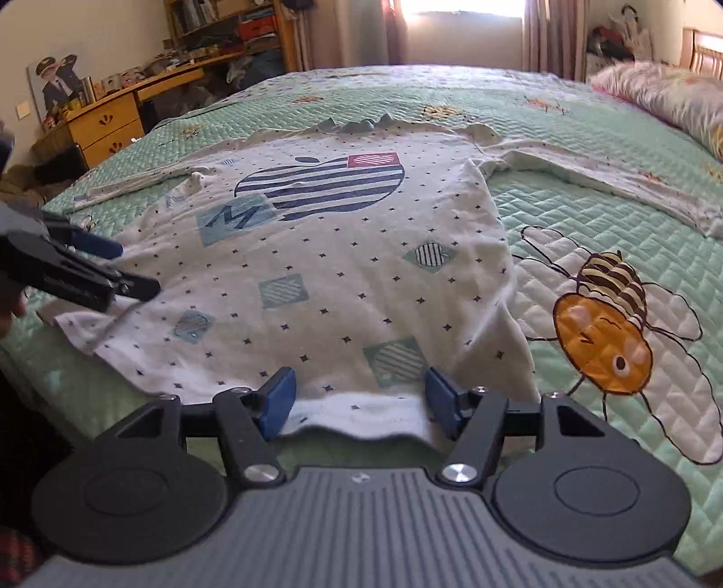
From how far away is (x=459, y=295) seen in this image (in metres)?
0.173

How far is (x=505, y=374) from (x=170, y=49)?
9.428ft

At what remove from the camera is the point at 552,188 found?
0.264 metres

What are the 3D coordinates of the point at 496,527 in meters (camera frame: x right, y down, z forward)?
(0.021, 0.037, 0.041)

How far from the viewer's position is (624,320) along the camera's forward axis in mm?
146

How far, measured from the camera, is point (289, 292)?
0.193 metres

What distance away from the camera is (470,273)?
0.601 ft

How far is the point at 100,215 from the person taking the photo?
37.3 centimetres

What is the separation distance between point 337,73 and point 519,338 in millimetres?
1520

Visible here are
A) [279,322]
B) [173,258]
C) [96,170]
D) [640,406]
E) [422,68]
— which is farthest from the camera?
[422,68]

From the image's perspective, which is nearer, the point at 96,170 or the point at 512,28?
the point at 96,170

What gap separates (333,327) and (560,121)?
1.867ft

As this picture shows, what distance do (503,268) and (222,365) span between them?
0.162m

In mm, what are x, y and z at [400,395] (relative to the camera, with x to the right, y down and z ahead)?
(16, 43, 140)

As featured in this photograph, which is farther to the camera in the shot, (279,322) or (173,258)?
(173,258)

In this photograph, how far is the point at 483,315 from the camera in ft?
0.523

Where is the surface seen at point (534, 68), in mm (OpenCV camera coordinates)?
(1164, -1526, 1684)

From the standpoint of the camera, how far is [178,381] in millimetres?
153

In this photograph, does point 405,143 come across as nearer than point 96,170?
Yes

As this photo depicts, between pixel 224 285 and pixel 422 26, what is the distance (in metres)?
2.444

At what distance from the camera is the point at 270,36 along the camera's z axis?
5.601 feet

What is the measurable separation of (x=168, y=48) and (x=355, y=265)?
280.0cm

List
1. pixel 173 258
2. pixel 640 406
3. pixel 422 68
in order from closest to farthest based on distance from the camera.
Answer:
pixel 640 406 < pixel 173 258 < pixel 422 68
